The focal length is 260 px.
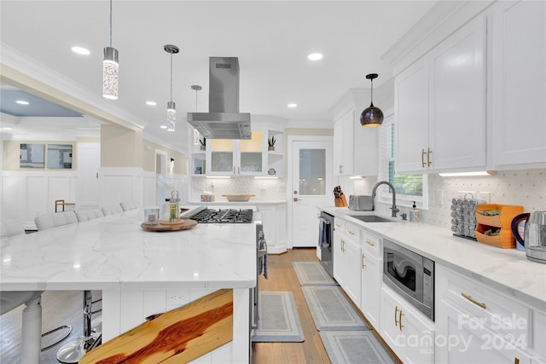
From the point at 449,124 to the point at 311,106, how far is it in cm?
275

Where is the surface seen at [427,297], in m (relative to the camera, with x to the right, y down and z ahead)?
(0.90, 0.67, 1.52)

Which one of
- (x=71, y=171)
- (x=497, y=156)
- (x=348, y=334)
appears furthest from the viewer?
(x=71, y=171)

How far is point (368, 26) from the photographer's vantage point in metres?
2.12

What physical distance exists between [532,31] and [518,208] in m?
0.96

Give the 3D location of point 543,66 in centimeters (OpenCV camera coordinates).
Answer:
(125, -53, 122)

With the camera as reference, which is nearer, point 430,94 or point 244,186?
point 430,94

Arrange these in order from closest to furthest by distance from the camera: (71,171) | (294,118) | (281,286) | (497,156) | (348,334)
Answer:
(497,156)
(348,334)
(281,286)
(294,118)
(71,171)

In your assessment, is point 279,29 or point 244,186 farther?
point 244,186

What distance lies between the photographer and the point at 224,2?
1.85 meters

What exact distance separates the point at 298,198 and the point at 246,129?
2.81 meters

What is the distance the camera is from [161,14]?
1.99 meters

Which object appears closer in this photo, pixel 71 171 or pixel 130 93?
pixel 130 93

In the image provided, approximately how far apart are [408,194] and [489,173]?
1224mm

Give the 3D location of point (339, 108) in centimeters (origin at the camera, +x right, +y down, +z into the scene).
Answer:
(106, -118, 420)

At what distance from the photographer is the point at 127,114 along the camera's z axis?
476 cm

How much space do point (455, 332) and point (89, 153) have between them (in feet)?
27.5

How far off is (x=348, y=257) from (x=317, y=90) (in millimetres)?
2232

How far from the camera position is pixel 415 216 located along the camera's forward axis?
2.61 metres

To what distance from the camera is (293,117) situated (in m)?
5.10

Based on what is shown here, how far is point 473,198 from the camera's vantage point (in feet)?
6.60

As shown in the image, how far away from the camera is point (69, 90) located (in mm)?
3359

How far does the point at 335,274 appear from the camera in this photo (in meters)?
3.42
